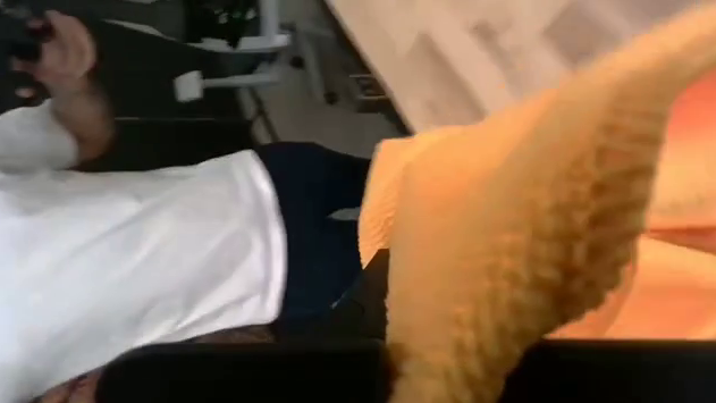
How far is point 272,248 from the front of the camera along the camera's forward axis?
23.08 inches

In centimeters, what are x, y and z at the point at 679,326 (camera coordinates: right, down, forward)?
(22.0, 8.6, 24.5)

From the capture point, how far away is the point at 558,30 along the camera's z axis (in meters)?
0.334

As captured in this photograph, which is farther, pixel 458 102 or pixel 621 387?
pixel 458 102

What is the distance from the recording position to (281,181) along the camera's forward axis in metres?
0.625

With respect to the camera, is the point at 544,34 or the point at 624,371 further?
the point at 544,34

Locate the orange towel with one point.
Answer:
(530,213)

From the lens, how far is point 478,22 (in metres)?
0.393

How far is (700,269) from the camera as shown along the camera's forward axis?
9.43 inches

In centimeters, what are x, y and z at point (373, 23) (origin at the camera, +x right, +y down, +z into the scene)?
(2.2, -24.8, 51.2)

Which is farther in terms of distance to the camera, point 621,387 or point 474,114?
point 474,114

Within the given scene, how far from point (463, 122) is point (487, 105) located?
1.35 inches

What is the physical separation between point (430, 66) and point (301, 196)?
0.995 feet

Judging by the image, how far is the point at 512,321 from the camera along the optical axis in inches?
2.44

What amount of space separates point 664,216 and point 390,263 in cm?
26.3

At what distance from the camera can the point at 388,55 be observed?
0.500 metres

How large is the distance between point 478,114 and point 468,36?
86 millimetres

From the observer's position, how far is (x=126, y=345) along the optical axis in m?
0.481
